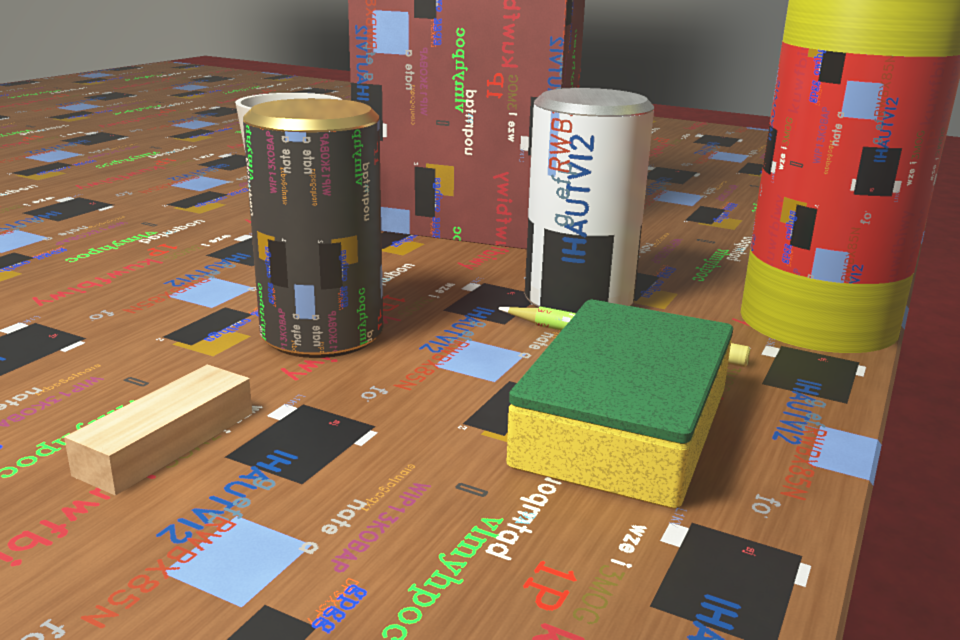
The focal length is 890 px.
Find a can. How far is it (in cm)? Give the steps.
Position in the image: (316, 224)
Edges: (310, 98), (315, 357)
Size in the image = √((315 − 310)² + (357 − 98)²) = 259 px
Actual size ≈ 13.0 cm
Distance = focal length × actual size / size in the image = 890 × 13.0 / 259 = 44.7 cm
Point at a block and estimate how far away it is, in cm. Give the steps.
Position in the image: (157, 428)
Edges: (71, 475), (249, 384)
Size in the image = √((249 − 71)² + (475 − 384)²) = 200 px
Actual size ≈ 8.0 cm
Distance = focal length × actual size / size in the image = 890 × 8.0 / 200 = 35.6 cm
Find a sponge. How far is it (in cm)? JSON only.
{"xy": [621, 401], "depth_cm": 34.9}
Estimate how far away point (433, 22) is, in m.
0.584
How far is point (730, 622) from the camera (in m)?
0.288
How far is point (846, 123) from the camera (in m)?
0.437
